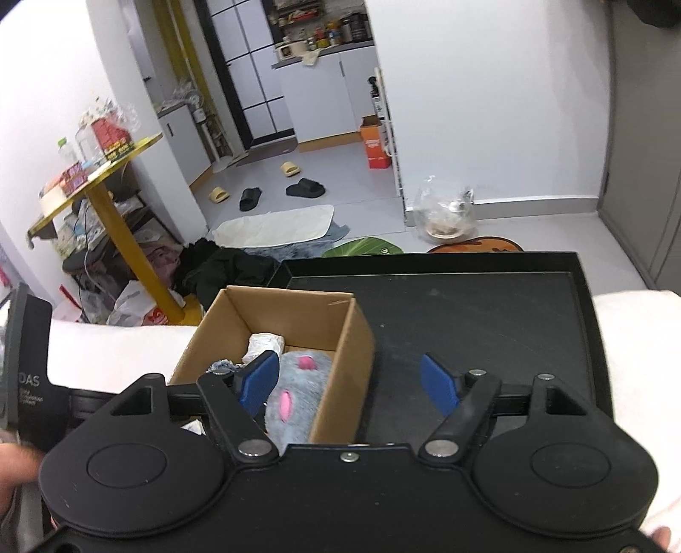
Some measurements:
### Measure how far the spot at pixel [251, 513] and the open brown cardboard box seen at [281, 306] are from each other.
0.273 meters.

### Give the depth of the open brown cardboard box seen at [281, 306] relative to the camera.
0.306 meters.

### Which of these two is further from the camera: the spot at pixel [251, 513], the spot at pixel [200, 152]?
The spot at pixel [200, 152].

### Depth reading at the spot at pixel [119, 101]?
0.918 meters.

### How far away does the spot at pixel [394, 110] sit from the point where this was shot?
0.942 meters.

### Q: distance between the spot at pixel [119, 101] and the spot at pixel [336, 406]?
1.478 meters.

### I'd like to know which is nearer the camera: the spot at pixel [167, 275] or the spot at pixel [248, 385].
The spot at pixel [248, 385].

### Taking 0.3 meters as the threshold, is the spot at pixel [336, 406] beyond it from the camera?
No.

